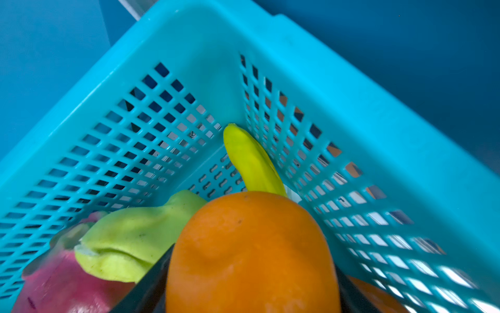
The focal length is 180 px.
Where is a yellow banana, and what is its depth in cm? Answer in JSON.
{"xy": [251, 162], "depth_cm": 14.3}
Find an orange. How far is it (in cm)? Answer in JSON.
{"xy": [251, 244], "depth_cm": 6.0}
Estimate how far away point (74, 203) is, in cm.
13.9
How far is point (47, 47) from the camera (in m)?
0.114
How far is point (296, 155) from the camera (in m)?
0.110
